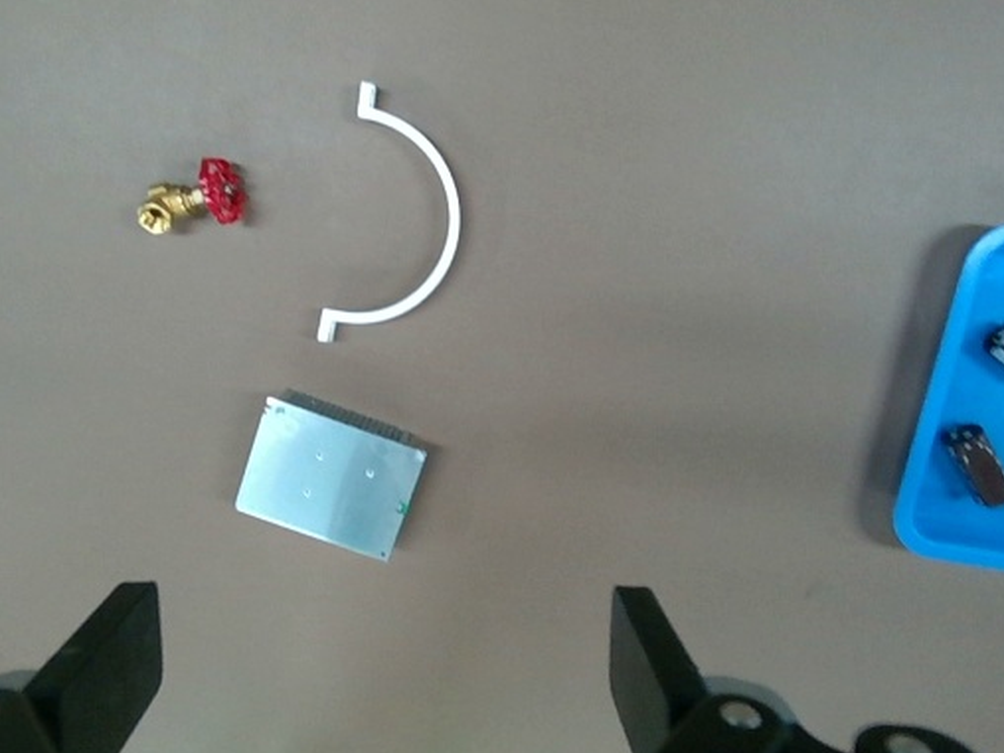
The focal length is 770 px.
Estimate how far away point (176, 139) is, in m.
0.596
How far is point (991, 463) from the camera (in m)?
0.579
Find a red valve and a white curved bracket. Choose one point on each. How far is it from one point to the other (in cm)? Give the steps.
Red valve: at (222, 186), depth ≈ 56.1 cm
White curved bracket: at (368, 111), depth ≈ 56.9 cm
Offset across the image ≈ 12.1 cm
Depth offset = 56.9 - 56.1 = 0.8 cm
Straight-line distance = √(offset across the image² + depth offset²) = √(12.1² + 0.8²) = 12.1 cm
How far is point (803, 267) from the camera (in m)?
0.589
